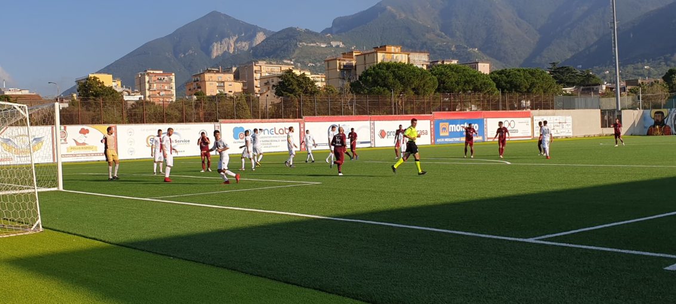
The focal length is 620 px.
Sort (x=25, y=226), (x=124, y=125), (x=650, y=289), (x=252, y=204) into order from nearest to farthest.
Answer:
(x=650, y=289), (x=25, y=226), (x=252, y=204), (x=124, y=125)

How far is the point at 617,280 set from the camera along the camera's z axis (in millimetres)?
6543

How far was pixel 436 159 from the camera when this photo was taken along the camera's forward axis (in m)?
30.9

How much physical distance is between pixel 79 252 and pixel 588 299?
7120mm

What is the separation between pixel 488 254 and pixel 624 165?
1726cm

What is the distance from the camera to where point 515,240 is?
29.4 ft

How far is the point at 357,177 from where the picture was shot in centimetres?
2138

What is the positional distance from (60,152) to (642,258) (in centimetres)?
1769

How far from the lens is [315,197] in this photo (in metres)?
15.5

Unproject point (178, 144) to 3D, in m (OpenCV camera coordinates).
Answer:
(-11.13, -0.50, 43.12)

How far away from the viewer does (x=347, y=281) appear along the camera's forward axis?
7.01m

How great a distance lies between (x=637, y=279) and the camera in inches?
258

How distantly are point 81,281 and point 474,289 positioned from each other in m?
4.61

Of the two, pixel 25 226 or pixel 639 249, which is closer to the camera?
pixel 639 249

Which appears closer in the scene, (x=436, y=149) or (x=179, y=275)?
(x=179, y=275)

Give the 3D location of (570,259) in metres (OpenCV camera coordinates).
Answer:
(2.86, 1.32, 7.62)

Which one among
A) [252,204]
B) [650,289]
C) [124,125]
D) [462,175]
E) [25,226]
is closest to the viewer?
[650,289]

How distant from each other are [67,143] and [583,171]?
31612 millimetres

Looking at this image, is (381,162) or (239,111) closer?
(381,162)

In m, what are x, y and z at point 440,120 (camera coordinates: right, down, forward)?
(9.49, -2.88, 57.34)

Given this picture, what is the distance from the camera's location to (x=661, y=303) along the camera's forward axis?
18.7 ft

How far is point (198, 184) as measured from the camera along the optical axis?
20391 mm

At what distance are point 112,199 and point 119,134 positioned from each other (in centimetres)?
2646
